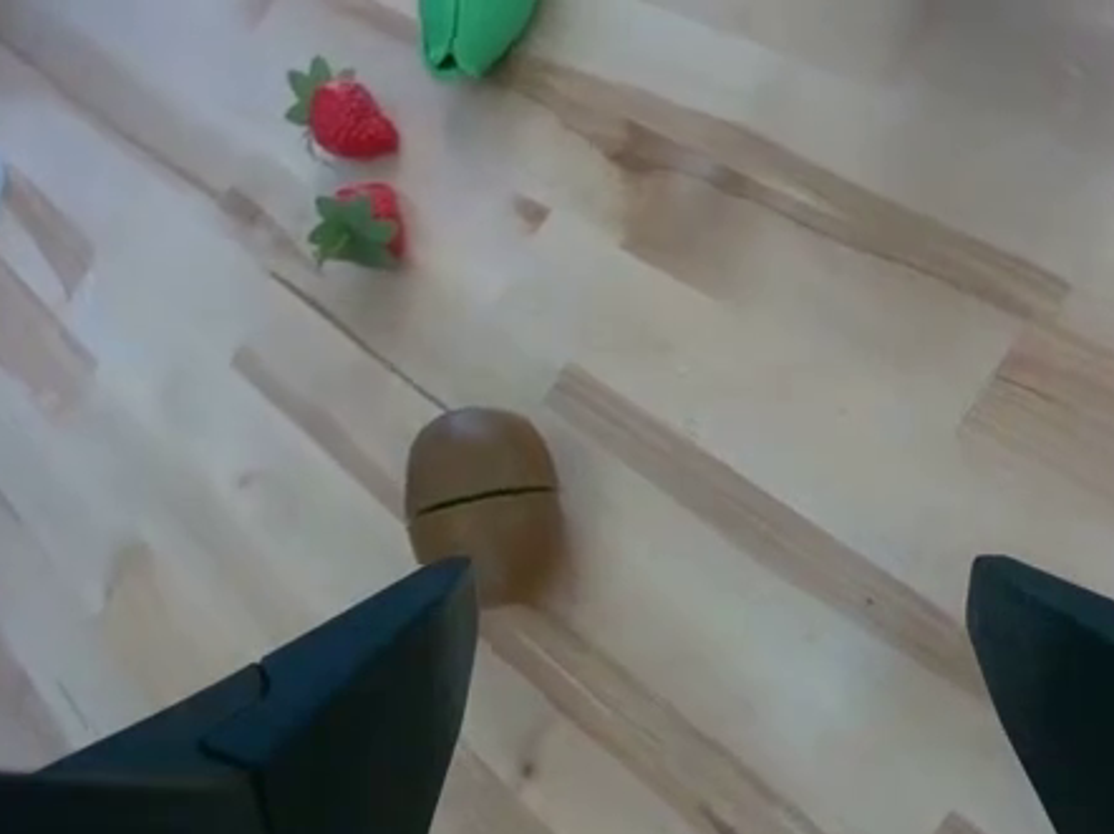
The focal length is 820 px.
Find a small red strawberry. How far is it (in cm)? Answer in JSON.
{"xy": [346, 122], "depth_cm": 33.4}
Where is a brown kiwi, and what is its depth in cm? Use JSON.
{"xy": [480, 474], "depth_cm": 25.2}
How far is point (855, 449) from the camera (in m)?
0.25
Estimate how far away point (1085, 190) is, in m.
0.24
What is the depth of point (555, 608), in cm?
28.0
